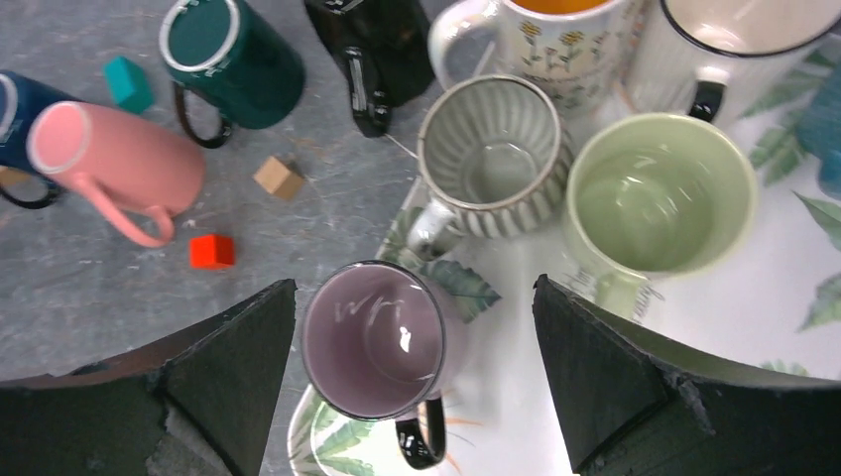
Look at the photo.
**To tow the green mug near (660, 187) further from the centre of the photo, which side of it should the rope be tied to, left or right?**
Right.

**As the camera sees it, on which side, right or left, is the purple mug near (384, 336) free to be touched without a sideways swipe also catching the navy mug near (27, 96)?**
Right.

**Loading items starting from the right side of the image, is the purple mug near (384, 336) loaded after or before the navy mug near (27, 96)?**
Before.

